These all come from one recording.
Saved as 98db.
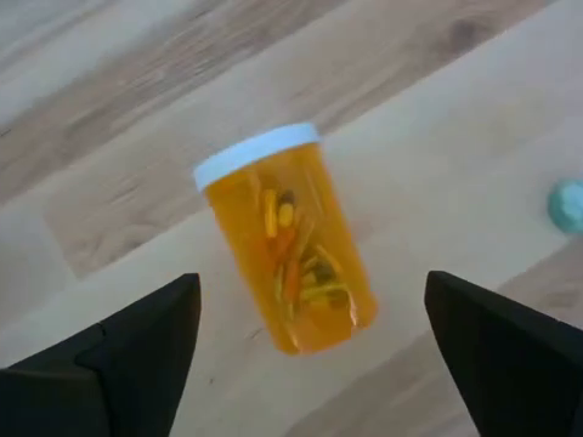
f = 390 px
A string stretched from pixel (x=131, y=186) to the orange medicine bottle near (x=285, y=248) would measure 73 mm.
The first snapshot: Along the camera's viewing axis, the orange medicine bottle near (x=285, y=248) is 132 mm out.
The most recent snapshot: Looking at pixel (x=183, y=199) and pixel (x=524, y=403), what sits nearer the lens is pixel (x=524, y=403).
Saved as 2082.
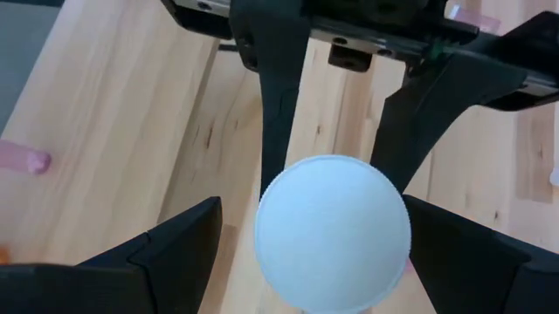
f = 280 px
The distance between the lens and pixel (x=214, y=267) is 362 mm.
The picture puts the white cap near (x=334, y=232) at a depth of 79 mm.
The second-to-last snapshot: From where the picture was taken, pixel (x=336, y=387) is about 159 mm away.
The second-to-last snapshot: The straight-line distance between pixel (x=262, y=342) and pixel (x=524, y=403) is 104 mm.
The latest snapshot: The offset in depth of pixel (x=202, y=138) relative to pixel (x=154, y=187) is 170 mm.
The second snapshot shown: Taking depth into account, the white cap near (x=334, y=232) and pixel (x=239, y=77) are 388 mm apart.
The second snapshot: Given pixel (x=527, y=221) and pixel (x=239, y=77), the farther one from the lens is pixel (x=239, y=77).
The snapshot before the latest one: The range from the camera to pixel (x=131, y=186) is 159 mm.
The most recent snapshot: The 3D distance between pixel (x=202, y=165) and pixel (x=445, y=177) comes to 320 mm.
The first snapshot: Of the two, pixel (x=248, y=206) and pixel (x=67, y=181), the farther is pixel (x=67, y=181).
